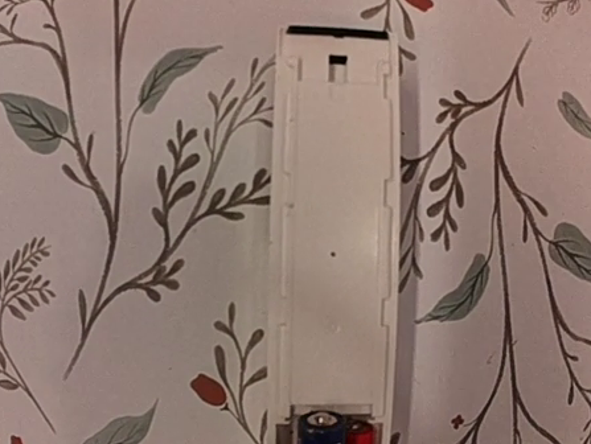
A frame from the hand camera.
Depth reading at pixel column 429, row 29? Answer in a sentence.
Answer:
From where the picture was taken, pixel column 429, row 29 is about 12.7 cm away.
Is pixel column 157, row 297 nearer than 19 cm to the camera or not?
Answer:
yes
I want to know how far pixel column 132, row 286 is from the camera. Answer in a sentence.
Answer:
From the viewpoint of this photo, pixel column 132, row 286 is 11.8 cm away.
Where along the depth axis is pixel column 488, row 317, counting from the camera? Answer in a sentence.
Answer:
The depth at pixel column 488, row 317 is 12.0 cm.
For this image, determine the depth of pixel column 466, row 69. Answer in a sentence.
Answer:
Pixel column 466, row 69 is at a depth of 12.6 cm.
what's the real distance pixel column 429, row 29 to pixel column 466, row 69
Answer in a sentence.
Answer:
The distance of pixel column 429, row 29 from pixel column 466, row 69 is about 1.7 cm.
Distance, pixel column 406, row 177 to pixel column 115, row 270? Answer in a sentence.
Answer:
Measured point to point, pixel column 406, row 177 and pixel column 115, row 270 are 8.5 cm apart.
